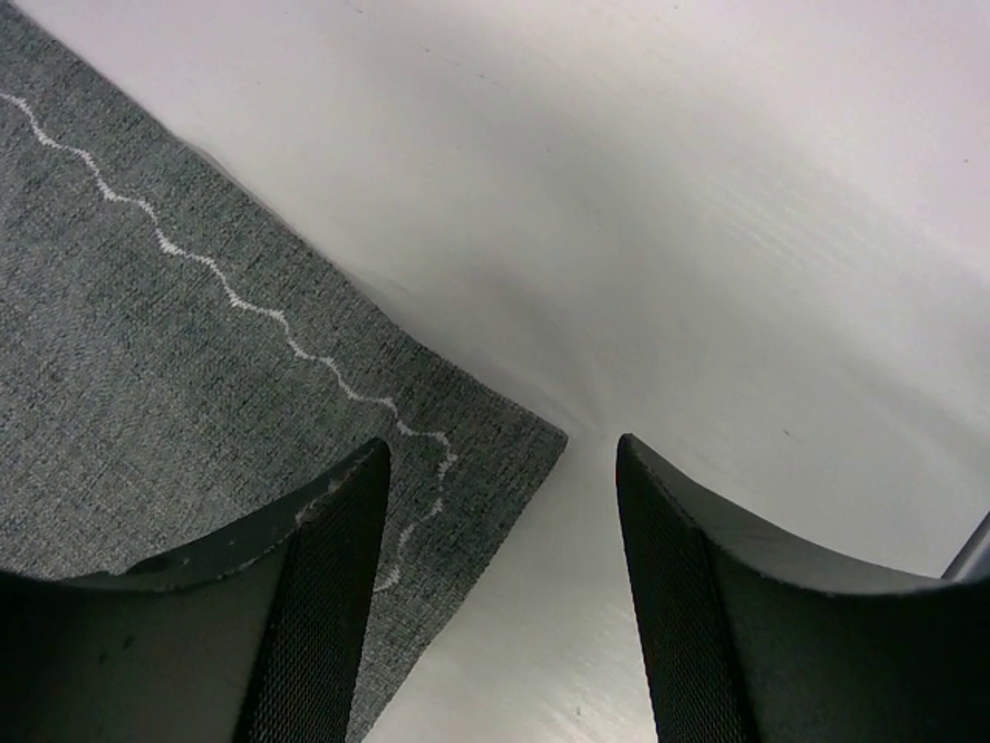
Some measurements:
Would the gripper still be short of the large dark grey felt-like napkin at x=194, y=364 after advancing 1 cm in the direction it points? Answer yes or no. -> yes
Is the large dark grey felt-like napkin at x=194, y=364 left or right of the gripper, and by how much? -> For the large dark grey felt-like napkin at x=194, y=364: 8.0 cm to the left.
